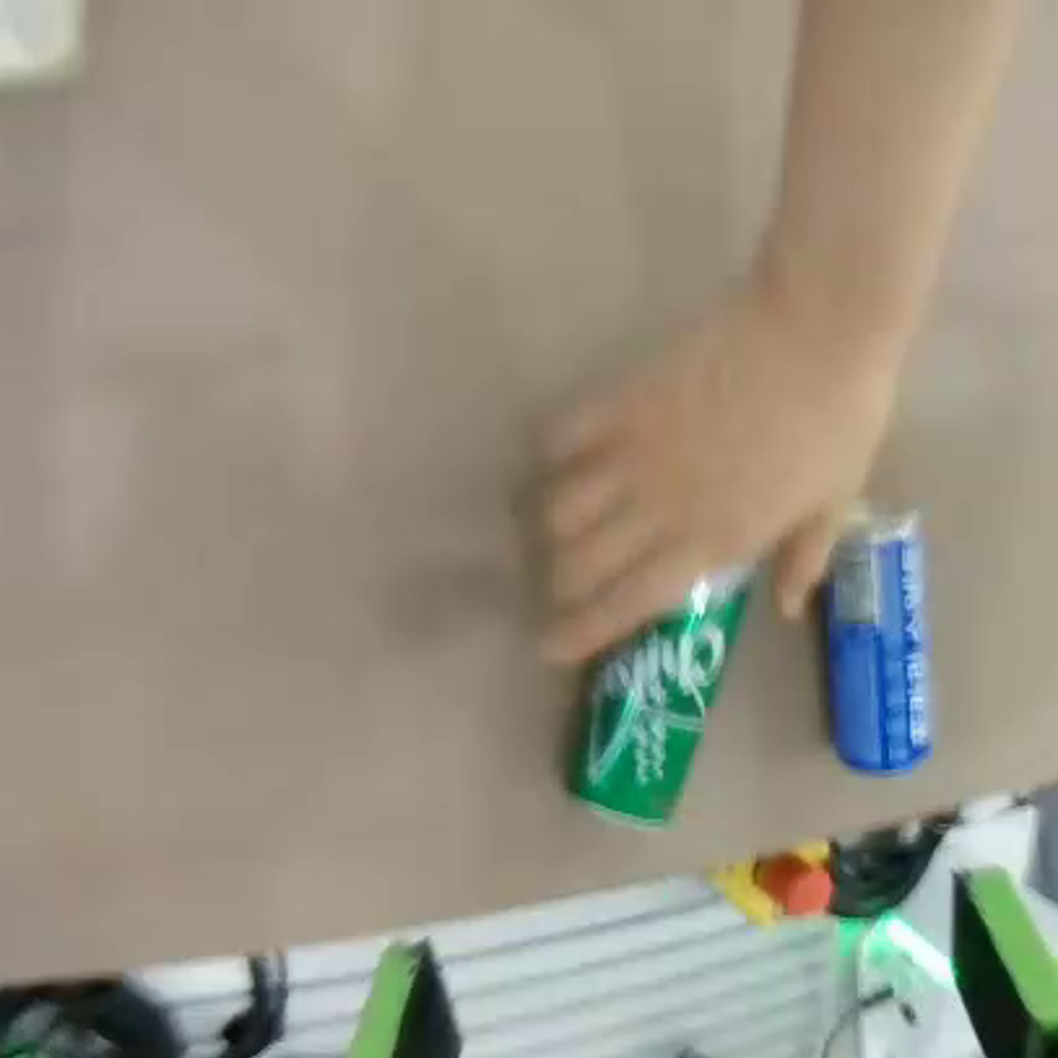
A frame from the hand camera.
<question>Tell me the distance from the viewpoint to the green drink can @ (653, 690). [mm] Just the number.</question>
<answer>400</answer>
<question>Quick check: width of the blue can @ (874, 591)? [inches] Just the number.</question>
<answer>2.0</answer>
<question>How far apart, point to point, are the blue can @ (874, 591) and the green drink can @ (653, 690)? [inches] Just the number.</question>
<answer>5.0</answer>
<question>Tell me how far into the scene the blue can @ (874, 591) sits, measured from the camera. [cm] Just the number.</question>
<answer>45.3</answer>
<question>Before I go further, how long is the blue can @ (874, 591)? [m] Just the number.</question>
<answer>0.135</answer>
